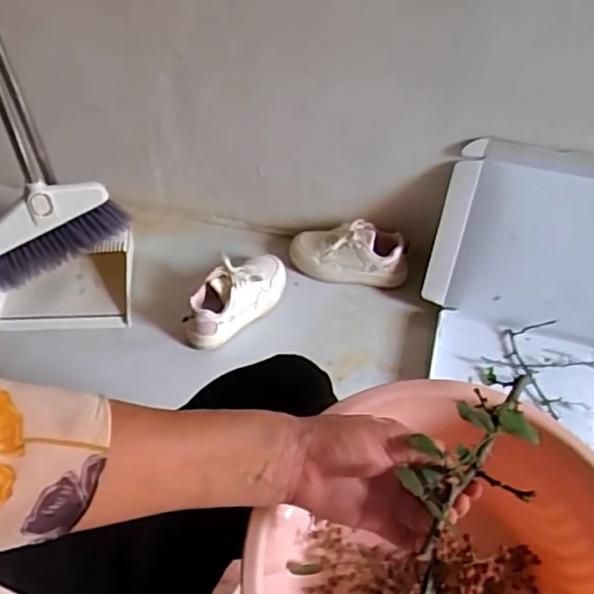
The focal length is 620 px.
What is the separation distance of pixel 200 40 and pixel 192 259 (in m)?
0.471

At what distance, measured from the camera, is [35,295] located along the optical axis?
4.169 ft

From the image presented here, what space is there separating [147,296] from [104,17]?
56.0cm

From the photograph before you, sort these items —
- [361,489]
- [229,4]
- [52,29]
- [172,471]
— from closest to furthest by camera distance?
[172,471] < [361,489] < [229,4] < [52,29]

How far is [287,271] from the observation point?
1.311m

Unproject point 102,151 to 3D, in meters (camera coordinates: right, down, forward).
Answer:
(-0.406, -0.303, 1.292)

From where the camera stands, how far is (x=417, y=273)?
1.241m

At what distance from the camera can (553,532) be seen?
0.583 m

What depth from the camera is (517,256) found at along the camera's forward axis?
1.146m

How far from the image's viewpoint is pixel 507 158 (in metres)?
1.065

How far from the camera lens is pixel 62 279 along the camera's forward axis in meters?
1.278

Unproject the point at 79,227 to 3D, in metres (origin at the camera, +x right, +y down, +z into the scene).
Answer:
(-0.420, -0.133, 1.198)

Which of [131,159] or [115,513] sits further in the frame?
[131,159]

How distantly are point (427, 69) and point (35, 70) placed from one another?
72.1 cm

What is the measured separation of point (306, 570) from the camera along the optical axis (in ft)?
1.906

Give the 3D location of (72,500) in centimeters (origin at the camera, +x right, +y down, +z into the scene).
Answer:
(-13.4, 12.2, 37.1)

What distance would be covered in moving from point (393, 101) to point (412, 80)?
5.0cm

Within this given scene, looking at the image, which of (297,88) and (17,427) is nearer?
(17,427)

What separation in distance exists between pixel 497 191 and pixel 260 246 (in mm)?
516

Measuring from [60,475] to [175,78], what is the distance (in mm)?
920

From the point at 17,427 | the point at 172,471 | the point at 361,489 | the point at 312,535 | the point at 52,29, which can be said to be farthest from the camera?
the point at 52,29

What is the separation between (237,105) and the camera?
45.03 inches

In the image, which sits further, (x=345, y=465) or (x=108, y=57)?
(x=108, y=57)
